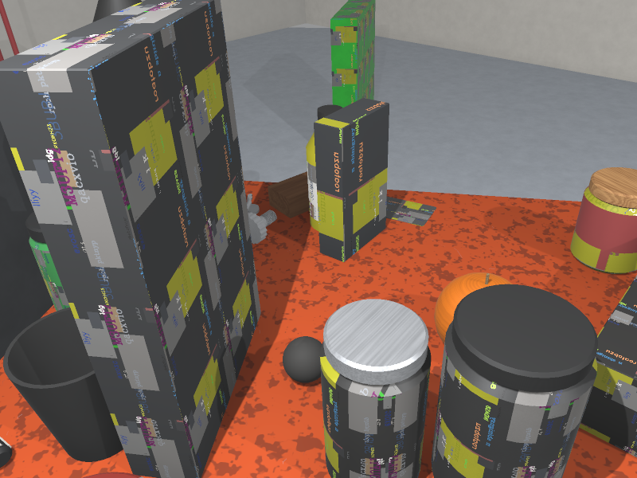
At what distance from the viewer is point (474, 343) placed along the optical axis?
30.6 cm

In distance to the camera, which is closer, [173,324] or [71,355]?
[173,324]

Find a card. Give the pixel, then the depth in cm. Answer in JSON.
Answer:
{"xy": [408, 211], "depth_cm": 71.9}

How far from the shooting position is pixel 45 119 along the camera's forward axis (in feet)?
0.829

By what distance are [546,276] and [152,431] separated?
43.4cm

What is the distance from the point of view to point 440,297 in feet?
1.581

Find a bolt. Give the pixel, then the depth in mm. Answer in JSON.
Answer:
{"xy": [260, 225], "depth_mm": 651}

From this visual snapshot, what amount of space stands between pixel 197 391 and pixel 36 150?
7.94 inches

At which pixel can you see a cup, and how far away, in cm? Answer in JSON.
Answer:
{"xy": [67, 402], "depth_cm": 36.8}

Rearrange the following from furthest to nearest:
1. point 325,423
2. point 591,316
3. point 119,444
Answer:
point 591,316 → point 119,444 → point 325,423

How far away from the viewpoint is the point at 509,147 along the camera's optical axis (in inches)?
96.80

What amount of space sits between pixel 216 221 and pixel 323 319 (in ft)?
0.610

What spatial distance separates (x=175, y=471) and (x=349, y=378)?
0.169 metres

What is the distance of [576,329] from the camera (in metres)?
0.312

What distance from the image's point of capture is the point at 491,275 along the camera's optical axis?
47.7 centimetres

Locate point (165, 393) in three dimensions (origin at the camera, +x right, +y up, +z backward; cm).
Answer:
(-9.9, -9.9, -34.9)

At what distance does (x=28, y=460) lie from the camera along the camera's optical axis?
0.423 m

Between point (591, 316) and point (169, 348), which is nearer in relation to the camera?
point (169, 348)

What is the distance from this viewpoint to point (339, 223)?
603 millimetres

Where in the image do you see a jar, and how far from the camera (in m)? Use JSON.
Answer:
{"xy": [512, 385], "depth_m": 0.293}

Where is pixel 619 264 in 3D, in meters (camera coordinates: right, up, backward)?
(0.320, -0.027, -0.575)
